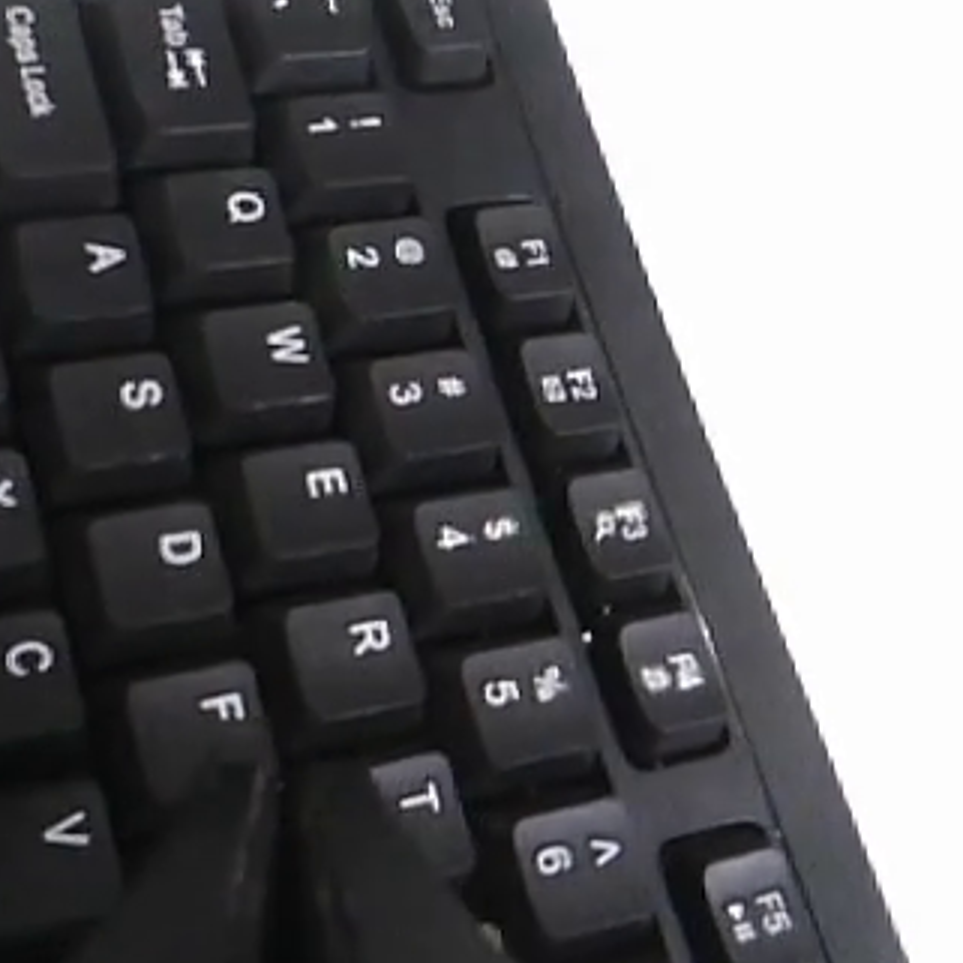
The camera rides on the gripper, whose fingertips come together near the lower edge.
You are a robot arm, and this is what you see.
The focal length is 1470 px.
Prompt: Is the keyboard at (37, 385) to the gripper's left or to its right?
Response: left

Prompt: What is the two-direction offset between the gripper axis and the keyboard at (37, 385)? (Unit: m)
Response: left 0.027, then up 0.031

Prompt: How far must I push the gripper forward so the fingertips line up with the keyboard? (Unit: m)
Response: 0.063

